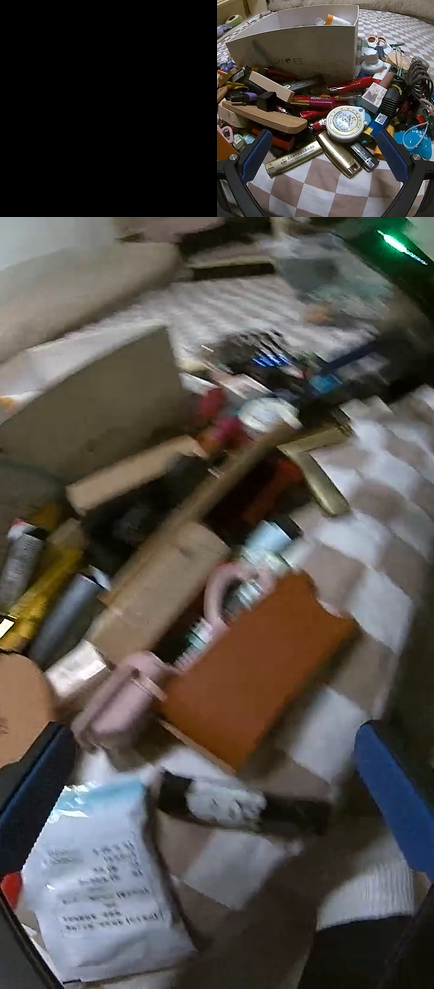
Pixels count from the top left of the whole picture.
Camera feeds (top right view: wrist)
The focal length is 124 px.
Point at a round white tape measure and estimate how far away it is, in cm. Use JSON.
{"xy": [345, 123], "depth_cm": 15.5}
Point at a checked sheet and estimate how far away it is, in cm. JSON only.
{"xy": [324, 187], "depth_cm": 11.7}
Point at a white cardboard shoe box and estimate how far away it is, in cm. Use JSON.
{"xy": [304, 53], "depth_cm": 20.0}
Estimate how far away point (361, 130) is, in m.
0.15
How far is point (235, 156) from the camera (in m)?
0.06
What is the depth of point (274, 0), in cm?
84.3
